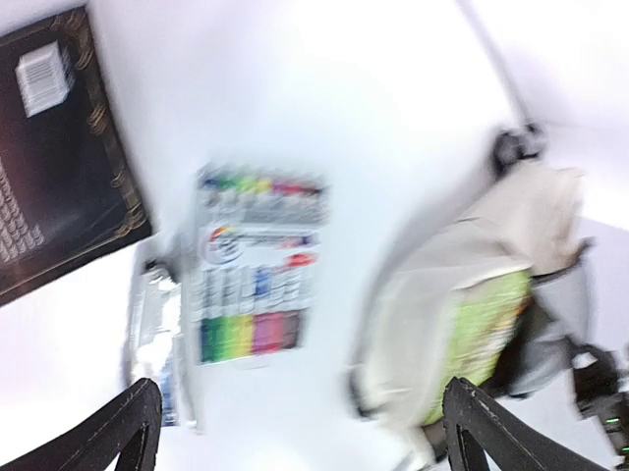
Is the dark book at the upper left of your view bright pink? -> No, it's black or dark brown.
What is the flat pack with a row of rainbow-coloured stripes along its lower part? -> It looks like a pack of coloured markers or pens.
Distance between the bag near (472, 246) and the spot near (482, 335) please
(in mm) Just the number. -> 115
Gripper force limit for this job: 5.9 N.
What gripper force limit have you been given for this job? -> The gripper force limit is 5.9 N.
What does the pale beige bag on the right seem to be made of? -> Fabric, perhaps canvas.
